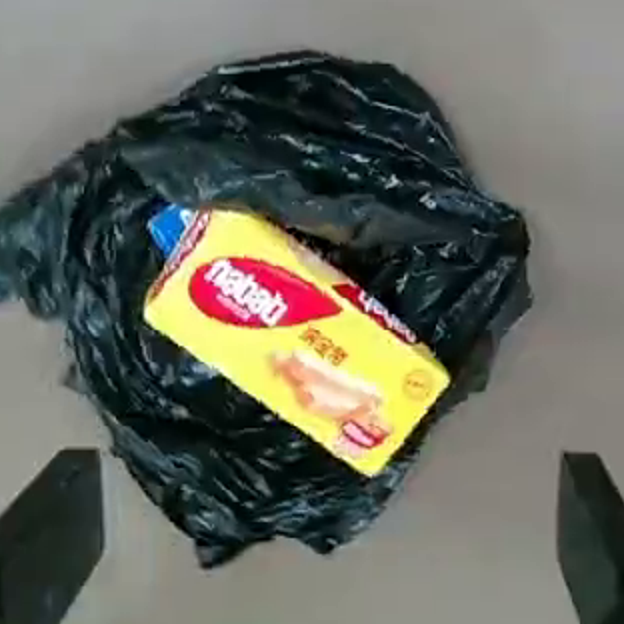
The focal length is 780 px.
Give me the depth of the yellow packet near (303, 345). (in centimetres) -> It's about 53.3cm away.
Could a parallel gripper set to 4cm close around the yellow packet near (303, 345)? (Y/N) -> N
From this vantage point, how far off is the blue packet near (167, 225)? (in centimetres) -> That's 54.1cm.
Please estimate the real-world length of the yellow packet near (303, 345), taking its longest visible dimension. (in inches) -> My estimate is 8.3in.
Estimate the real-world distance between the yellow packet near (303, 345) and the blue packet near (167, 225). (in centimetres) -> It comes to 12.6cm.
